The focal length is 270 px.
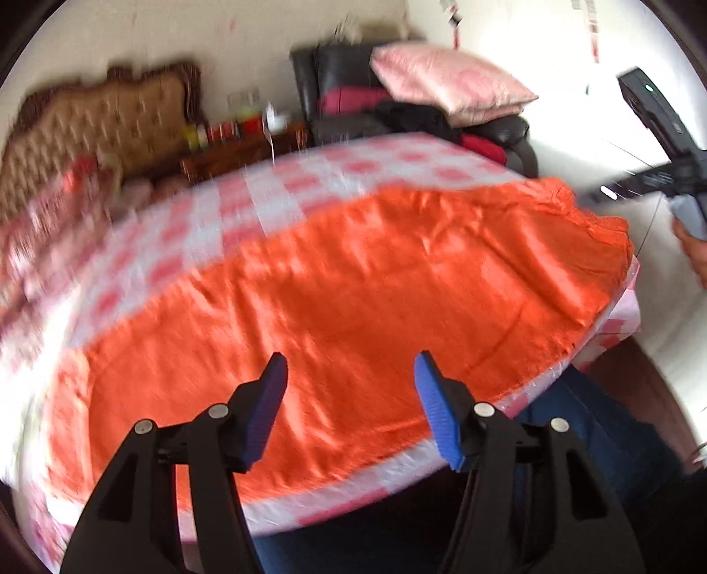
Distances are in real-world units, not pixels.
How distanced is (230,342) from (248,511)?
0.13 m

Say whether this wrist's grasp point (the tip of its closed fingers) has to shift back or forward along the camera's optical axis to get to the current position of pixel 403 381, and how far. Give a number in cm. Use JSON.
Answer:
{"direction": "forward", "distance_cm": 3.9}

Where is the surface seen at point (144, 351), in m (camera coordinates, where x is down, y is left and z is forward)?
(0.059, 0.200, 0.203)

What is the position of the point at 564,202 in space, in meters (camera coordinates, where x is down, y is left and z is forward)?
(-0.122, -0.292, 0.275)

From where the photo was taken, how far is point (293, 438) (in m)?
0.15

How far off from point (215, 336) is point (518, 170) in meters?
1.15

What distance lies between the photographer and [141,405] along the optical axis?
164 millimetres

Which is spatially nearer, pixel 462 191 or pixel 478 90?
pixel 462 191

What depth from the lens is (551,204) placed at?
271 millimetres

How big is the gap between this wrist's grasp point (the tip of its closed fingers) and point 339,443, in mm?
58

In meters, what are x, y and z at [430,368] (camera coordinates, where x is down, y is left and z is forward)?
(0.029, -0.029, 0.097)

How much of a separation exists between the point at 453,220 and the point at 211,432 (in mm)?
288

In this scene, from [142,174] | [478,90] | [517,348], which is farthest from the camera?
[142,174]

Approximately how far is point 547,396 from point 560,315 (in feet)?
0.33

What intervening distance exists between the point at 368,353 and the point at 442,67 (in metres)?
1.09

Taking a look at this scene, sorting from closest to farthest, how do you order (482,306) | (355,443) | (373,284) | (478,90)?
(355,443)
(482,306)
(373,284)
(478,90)

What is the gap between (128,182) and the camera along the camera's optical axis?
3.252ft

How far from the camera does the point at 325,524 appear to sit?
0.381ft

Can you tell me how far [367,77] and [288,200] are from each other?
104.2 cm

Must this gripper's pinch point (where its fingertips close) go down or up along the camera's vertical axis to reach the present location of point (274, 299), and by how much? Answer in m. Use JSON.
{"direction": "up", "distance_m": 0.028}

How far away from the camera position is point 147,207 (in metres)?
0.89

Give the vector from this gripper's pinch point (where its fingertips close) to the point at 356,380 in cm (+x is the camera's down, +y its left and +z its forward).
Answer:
(2.4, -0.3, 4.2)

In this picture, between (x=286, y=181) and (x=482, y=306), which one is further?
(x=286, y=181)

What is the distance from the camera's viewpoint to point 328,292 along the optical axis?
230 millimetres

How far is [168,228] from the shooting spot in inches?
15.35

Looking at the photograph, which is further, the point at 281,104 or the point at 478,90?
the point at 281,104

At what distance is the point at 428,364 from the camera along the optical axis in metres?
0.10
